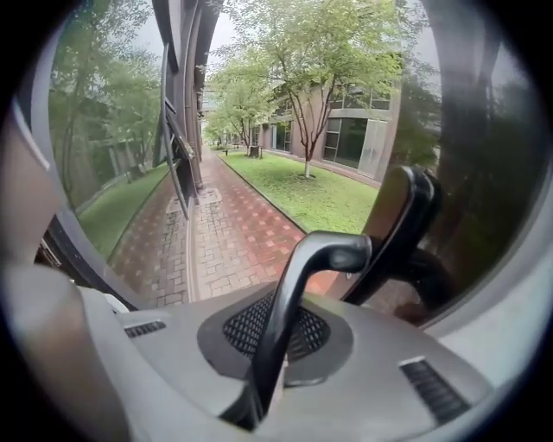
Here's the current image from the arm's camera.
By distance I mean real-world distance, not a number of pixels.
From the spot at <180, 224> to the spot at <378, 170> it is 6.95 metres.
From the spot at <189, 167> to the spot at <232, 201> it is 1.08 metres.
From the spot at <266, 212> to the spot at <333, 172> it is 4.28 metres.
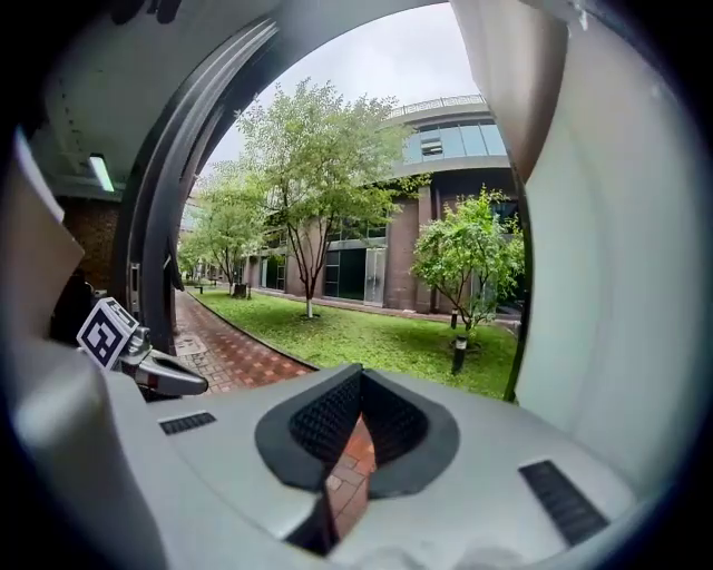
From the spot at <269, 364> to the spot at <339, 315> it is 3.19 metres.
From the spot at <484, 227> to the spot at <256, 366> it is 3.85 metres.
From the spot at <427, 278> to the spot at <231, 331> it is 4.13 metres.
